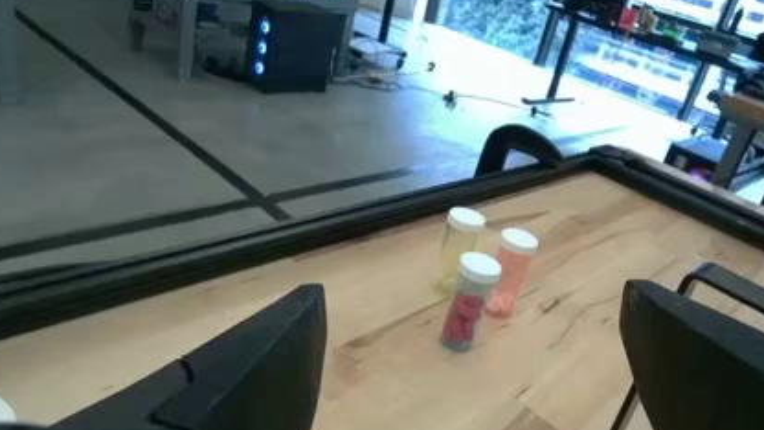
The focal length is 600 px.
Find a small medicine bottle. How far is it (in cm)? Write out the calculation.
Location: (480, 271)
Edges: (458, 349), (482, 255)
Size in the image = √((482 - 458)² + (349 - 255)²) = 97 px
Real size ≈ 6.5 cm
Depth = focal length × real size / size in the image = 600 × 6.5 / 97 = 40.2 cm
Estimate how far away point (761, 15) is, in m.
3.53
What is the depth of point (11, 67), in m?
2.34
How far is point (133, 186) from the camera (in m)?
2.01
